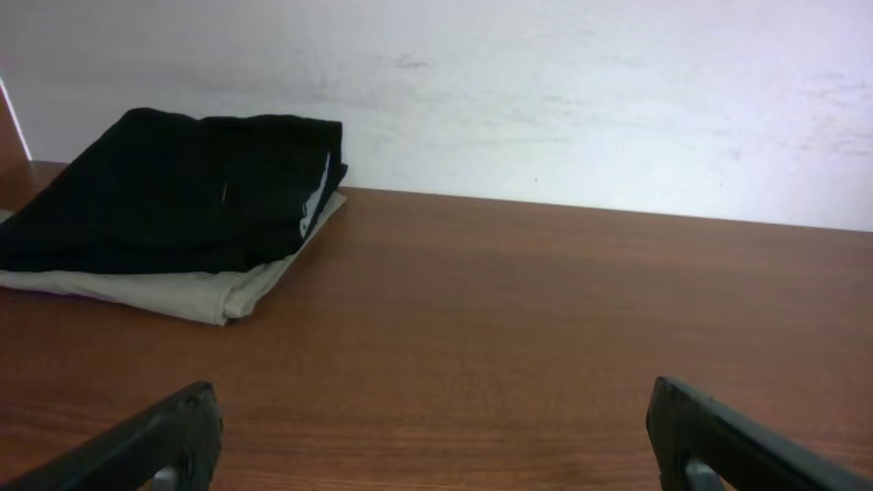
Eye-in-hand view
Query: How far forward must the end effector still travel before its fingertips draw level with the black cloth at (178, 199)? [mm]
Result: Around 341mm
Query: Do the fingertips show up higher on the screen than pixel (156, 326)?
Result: No
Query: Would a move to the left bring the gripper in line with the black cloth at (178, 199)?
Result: Yes
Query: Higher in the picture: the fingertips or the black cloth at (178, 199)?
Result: The black cloth at (178, 199)
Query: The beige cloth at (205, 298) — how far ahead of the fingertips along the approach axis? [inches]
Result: Around 9.0in
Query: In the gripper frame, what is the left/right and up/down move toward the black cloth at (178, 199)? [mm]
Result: Left by 259mm and down by 78mm
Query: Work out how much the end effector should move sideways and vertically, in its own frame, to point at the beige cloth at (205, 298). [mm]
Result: Left by 187mm and down by 121mm
